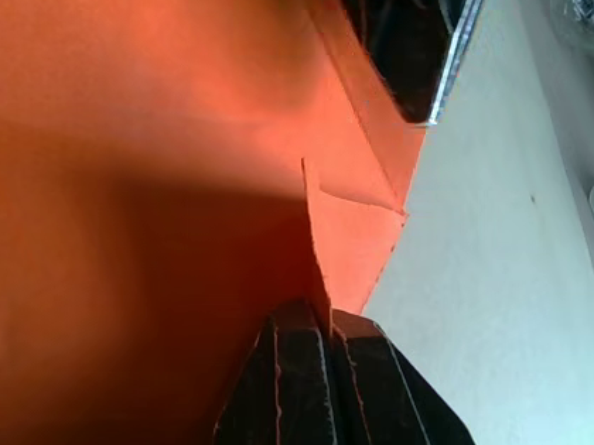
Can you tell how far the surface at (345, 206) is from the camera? Close to 127 mm.
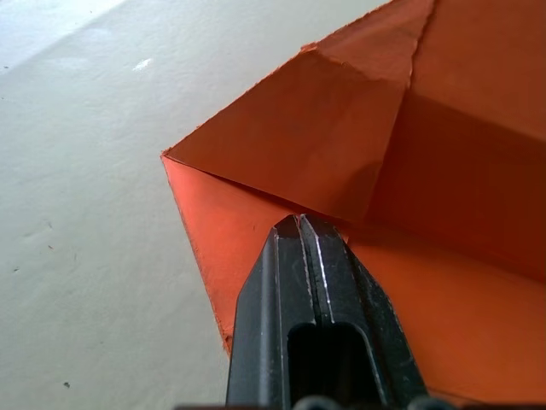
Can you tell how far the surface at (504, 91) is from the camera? Close to 81 mm.
